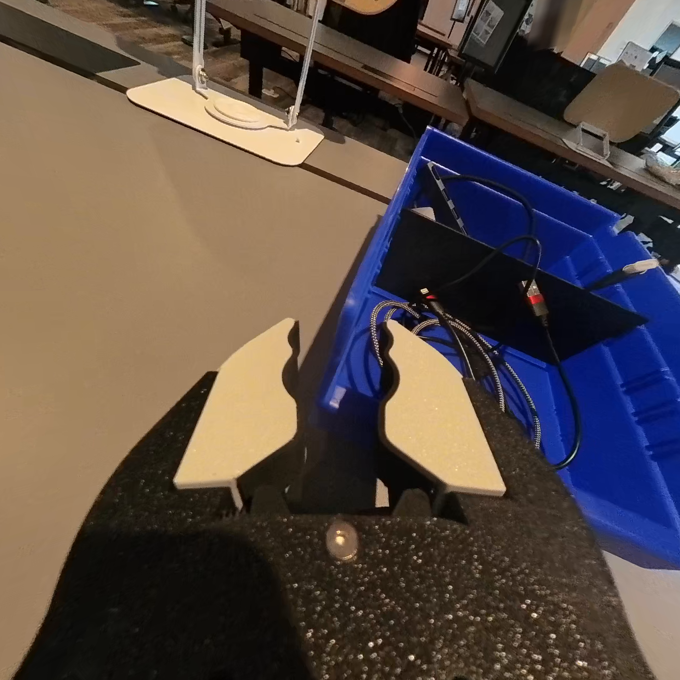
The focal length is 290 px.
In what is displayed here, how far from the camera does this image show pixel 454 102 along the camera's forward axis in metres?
1.394

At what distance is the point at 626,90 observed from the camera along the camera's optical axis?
1.185m

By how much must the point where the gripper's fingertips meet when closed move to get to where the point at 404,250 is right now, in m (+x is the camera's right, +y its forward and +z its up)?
(0.052, 0.083, 0.060)

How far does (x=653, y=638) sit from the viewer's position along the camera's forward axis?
0.163 metres

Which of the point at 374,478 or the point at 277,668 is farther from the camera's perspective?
the point at 374,478

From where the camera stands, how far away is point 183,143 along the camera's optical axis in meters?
0.327

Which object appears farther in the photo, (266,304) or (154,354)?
(266,304)

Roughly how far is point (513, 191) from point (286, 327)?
0.290 metres

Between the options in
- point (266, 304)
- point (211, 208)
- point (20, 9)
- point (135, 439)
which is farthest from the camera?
point (20, 9)

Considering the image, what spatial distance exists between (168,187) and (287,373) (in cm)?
28.0

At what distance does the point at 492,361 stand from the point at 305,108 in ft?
11.085

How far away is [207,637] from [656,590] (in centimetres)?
28.5

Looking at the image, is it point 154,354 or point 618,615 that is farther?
point 154,354

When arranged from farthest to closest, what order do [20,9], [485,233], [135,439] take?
[20,9], [485,233], [135,439]

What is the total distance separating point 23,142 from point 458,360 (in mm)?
425

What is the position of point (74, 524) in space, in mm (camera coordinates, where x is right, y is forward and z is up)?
(-115, 123, -80)

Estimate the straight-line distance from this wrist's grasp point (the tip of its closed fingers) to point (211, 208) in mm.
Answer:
214

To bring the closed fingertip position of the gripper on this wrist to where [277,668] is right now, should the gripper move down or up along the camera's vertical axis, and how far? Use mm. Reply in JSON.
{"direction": "down", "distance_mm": 52}

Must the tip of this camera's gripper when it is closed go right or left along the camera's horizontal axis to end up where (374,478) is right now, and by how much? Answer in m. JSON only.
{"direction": "right", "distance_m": 0.021}

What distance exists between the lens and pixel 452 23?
4.585 m

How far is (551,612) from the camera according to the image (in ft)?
0.135

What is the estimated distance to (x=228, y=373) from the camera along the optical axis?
0.295ft

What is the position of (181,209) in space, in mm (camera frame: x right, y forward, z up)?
(-145, 261, 120)

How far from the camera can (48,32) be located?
0.395 meters

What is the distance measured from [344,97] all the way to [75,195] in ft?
6.419

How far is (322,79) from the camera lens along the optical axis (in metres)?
1.624

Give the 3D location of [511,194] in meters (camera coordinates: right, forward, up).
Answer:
(0.170, 0.283, 0.144)
